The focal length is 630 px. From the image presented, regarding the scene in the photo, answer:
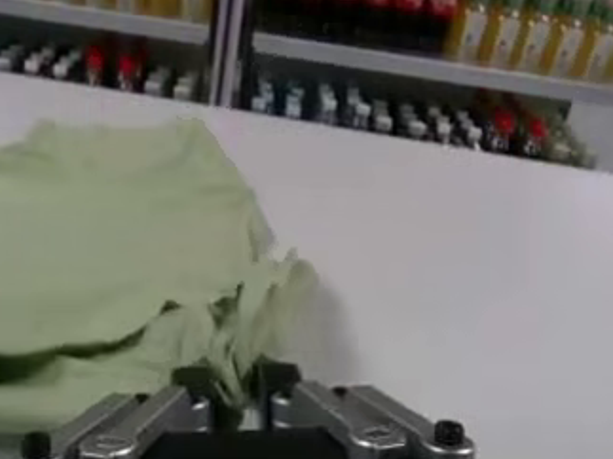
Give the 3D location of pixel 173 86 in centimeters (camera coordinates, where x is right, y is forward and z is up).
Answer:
(-33.3, 155.9, 35.2)

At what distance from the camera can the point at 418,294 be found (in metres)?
0.417

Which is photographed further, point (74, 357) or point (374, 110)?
point (374, 110)

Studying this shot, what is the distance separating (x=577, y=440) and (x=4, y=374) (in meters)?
0.280

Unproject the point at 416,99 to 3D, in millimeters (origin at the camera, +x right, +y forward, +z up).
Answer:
(287, 1744, 342)

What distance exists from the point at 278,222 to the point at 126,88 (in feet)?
3.648

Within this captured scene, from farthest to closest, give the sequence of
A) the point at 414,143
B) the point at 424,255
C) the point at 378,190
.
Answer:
the point at 414,143 → the point at 378,190 → the point at 424,255

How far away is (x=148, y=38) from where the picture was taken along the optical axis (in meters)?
1.613

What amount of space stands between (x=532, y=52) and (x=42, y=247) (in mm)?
1381

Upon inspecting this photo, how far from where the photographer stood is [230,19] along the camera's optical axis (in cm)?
131.6

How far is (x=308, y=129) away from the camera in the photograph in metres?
0.657

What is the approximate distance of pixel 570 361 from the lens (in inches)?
15.00

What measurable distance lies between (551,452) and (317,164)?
33.9 cm

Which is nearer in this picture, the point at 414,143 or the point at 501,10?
the point at 414,143

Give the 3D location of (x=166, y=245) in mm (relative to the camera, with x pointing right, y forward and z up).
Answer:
(-89, 390, -10)

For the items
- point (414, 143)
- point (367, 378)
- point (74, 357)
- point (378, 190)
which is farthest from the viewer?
point (414, 143)

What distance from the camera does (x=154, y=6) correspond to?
1415mm

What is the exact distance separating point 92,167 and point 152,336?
221mm

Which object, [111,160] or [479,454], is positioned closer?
[479,454]

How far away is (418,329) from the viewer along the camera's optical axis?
1.251ft

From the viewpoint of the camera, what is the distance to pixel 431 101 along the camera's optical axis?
1.746 m

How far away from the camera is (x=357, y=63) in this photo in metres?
1.453

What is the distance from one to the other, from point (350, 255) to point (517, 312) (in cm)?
11.5
